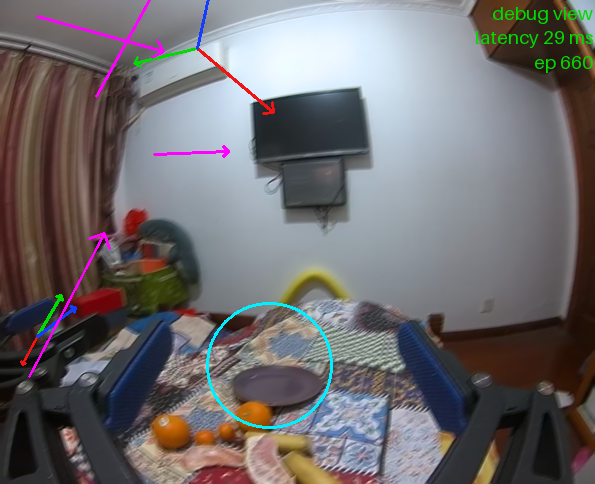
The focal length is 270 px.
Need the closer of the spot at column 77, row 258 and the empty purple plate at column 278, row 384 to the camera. The empty purple plate at column 278, row 384.
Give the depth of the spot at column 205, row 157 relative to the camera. 1.81 m.
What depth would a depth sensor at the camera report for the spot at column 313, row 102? 1.52 m.
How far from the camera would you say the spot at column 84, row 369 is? 0.67 m.
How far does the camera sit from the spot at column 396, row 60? 1.41 m.
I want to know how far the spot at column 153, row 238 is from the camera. 1.79 m.
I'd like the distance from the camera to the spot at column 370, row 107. 1.51 m.
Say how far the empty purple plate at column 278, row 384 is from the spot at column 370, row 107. 1.61 m.
